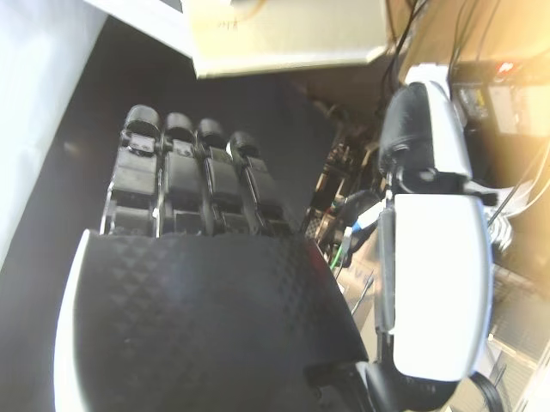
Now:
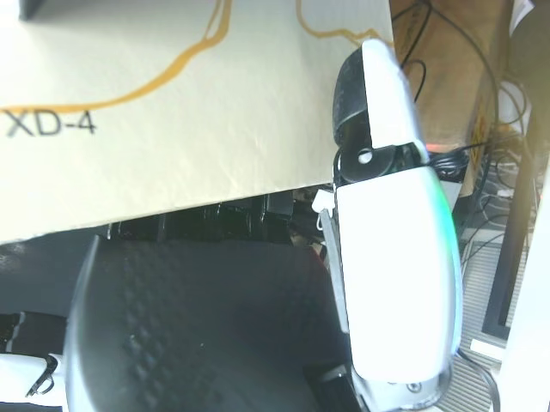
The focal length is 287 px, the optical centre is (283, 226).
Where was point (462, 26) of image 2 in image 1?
out of view
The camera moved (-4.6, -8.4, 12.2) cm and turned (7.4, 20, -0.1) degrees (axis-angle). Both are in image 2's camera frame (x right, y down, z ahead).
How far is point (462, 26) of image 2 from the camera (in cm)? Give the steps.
Same point in image 1: out of view, so can't triangulate
Estimated depth ≈ 51.6 cm
